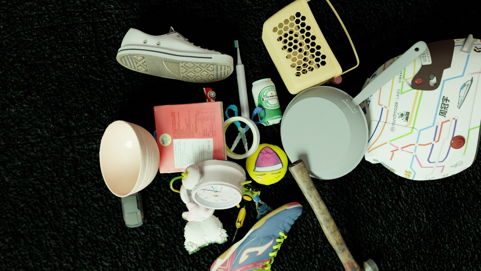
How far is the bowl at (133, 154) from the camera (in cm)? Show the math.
Edge pixels: (124, 120), (124, 197)
Physical size parallel to the image plane: about 15.6 cm
Size in pixels = 197 - 120 = 77 px
Focal length: about 340 px
Distance from the camera = focal length * physical size / size in pixels = 340 * 15.6 / 77 = 68.9 cm
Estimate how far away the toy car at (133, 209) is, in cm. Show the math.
Edge pixels: (130, 194), (134, 227)
Physical size parallel to the image plane: about 7.0 cm
Size in pixels = sqrt((134 - 130)^2 + (227 - 194)^2) = 33 px
Distance from the camera = focal length * physical size / size in pixels = 340 * 7.0 / 33 = 72.1 cm
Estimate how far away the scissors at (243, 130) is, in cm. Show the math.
Edge pixels: (234, 105), (234, 159)
Physical size parallel to the image plane: about 12.0 cm
Size in pixels = 159 - 105 = 54 px
Distance from the camera = focal length * physical size / size in pixels = 340 * 12.0 / 54 = 75.6 cm
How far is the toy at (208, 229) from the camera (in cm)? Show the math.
Edge pixels: (190, 203), (190, 254)
Physical size parallel to the image plane: about 11.0 cm
Size in pixels = 254 - 203 = 51 px
Distance from the camera = focal length * physical size / size in pixels = 340 * 11.0 / 51 = 73.3 cm
